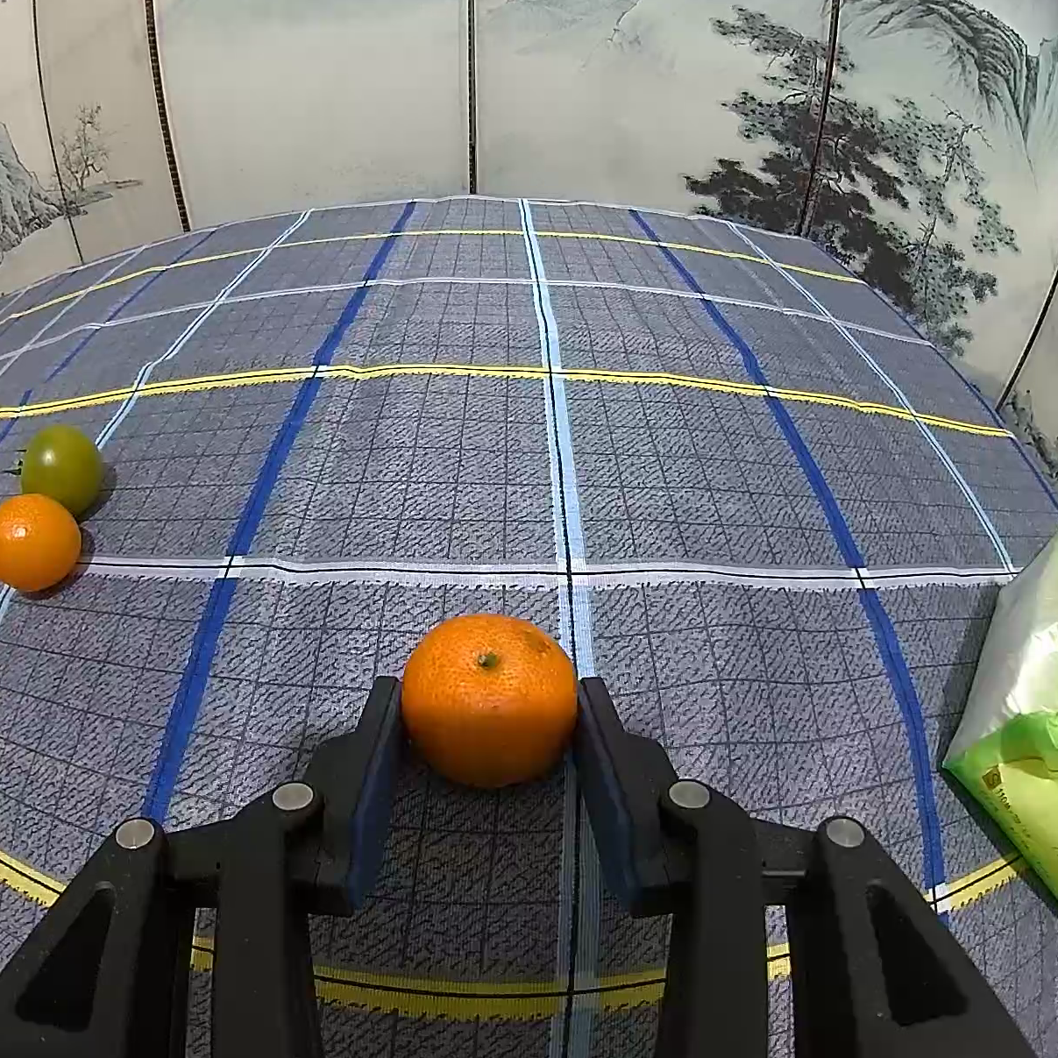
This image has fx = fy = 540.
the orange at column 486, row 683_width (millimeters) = 35
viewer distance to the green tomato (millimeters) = 152
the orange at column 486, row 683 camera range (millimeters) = 102
